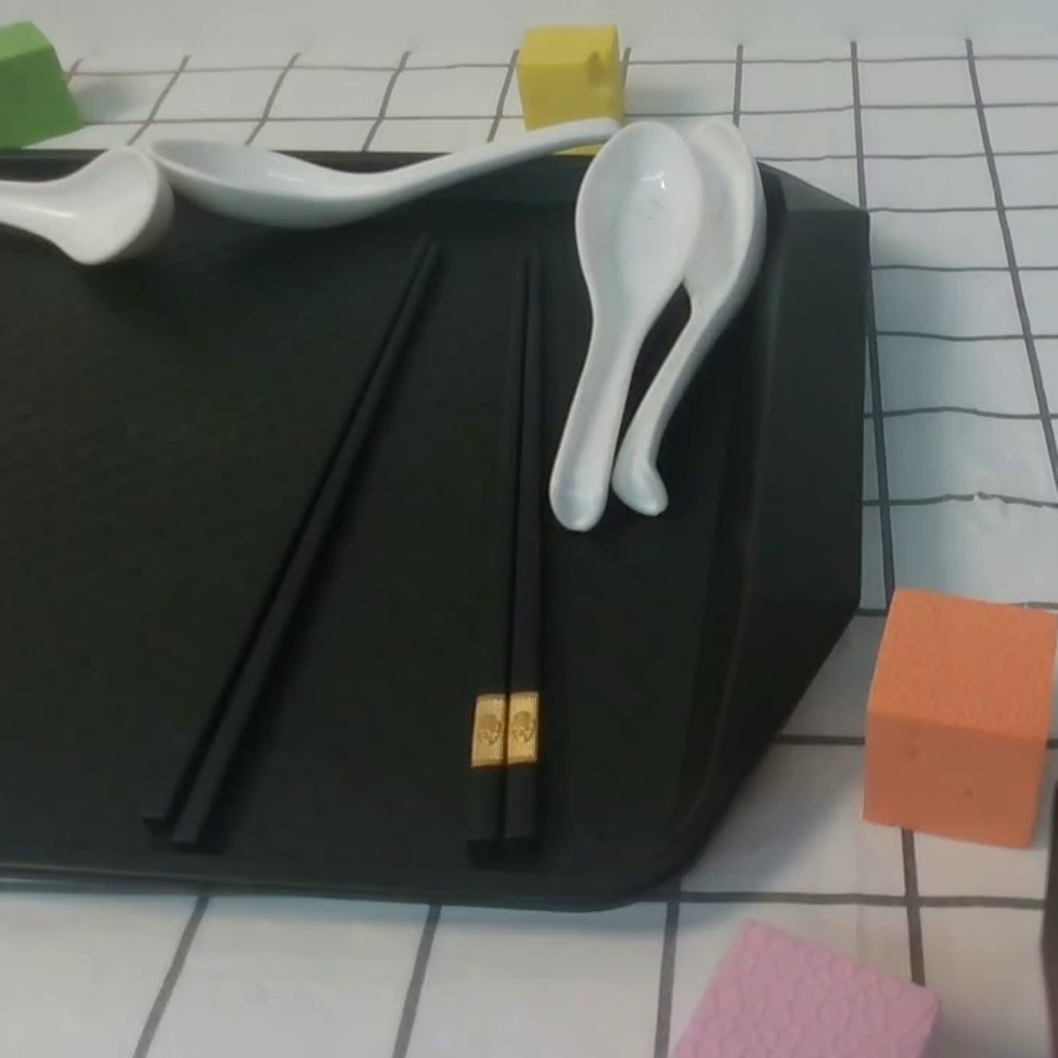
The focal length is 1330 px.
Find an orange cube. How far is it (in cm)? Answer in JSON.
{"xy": [960, 711], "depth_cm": 25.4}
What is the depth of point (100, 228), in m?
0.43
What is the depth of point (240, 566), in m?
0.34
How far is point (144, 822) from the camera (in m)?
0.28
